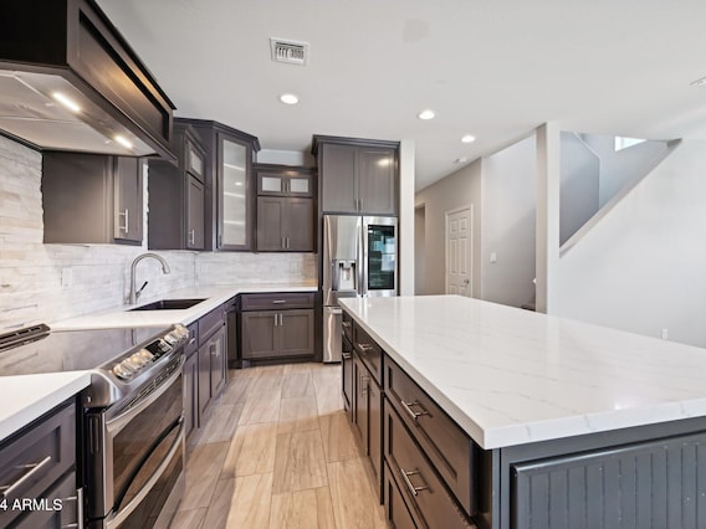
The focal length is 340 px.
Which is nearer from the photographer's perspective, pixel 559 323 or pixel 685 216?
pixel 559 323

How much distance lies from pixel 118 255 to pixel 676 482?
3081mm

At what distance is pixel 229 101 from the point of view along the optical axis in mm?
3099

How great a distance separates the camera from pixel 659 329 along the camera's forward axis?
4.07 m

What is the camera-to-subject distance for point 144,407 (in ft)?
4.27

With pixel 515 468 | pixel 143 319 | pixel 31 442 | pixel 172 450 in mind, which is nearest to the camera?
pixel 515 468

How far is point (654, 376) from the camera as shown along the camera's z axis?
0.88 m

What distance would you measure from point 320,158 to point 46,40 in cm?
296

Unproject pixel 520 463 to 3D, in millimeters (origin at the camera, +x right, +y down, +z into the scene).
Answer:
(352, 419, 699)

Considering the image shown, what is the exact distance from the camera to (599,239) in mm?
3890

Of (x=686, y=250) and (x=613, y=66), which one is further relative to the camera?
(x=686, y=250)

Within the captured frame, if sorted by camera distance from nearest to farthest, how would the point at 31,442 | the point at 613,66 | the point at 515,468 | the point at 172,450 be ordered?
the point at 515,468 → the point at 31,442 → the point at 172,450 → the point at 613,66

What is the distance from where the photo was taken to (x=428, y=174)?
585cm

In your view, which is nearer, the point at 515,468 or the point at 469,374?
the point at 515,468

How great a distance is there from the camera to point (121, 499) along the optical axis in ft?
3.79

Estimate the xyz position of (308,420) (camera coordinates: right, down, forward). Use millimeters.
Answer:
(-324, 1167, 2577)

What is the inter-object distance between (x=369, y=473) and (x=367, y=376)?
622 mm

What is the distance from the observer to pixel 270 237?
13.7 ft

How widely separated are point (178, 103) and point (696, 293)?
20.7 feet

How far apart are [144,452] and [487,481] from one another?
49.5 inches

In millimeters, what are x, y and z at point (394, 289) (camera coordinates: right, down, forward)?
(502, 303, 4034)

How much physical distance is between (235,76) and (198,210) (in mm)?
1318

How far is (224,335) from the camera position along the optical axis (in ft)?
9.89
